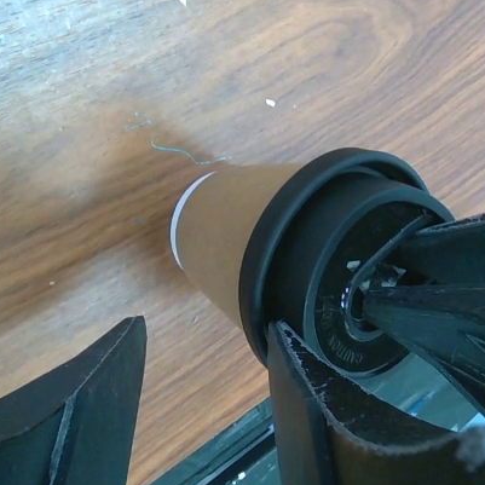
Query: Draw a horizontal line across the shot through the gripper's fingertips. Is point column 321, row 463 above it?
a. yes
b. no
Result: b. no
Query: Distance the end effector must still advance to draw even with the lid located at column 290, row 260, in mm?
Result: 13 millimetres
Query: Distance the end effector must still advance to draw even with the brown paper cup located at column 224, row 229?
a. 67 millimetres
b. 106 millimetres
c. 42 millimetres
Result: c. 42 millimetres
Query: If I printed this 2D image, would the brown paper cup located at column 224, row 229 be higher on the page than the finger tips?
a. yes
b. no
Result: a. yes
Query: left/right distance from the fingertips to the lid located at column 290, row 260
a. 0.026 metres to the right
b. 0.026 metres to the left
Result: a. 0.026 metres to the right
